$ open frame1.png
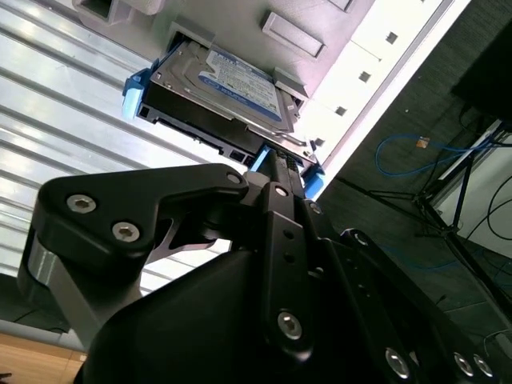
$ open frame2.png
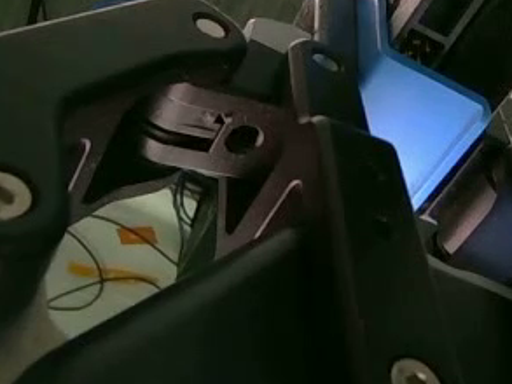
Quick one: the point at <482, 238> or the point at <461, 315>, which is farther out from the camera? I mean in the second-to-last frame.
the point at <461, 315>
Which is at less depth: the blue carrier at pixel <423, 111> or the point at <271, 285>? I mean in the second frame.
the point at <271, 285>
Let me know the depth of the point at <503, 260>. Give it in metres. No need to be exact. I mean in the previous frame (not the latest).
1.6 metres
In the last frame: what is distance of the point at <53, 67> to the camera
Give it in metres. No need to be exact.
0.1 metres
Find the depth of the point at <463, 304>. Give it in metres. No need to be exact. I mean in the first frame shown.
1.8 metres
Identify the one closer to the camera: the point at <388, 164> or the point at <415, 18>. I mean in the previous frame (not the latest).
the point at <415, 18>
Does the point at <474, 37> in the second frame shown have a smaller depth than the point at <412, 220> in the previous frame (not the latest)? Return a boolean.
true
